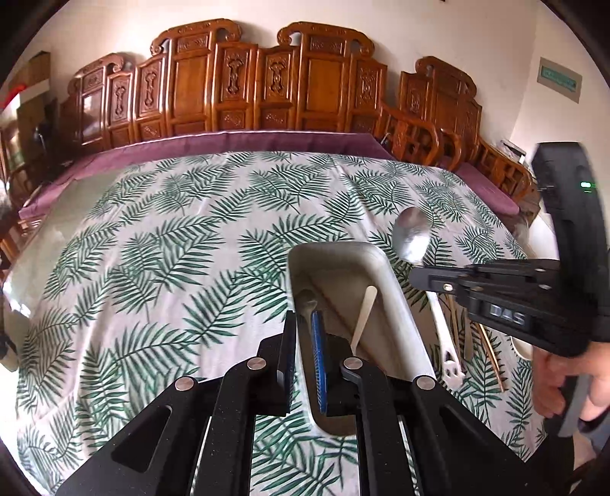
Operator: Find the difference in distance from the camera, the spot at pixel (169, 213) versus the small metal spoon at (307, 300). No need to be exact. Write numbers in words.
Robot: nine centimetres
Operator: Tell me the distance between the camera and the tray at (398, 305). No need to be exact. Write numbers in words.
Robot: twenty-four centimetres
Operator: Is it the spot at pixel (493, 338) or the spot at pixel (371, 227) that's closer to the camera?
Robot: the spot at pixel (493, 338)
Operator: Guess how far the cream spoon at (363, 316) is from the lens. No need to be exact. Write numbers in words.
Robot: twenty-six centimetres
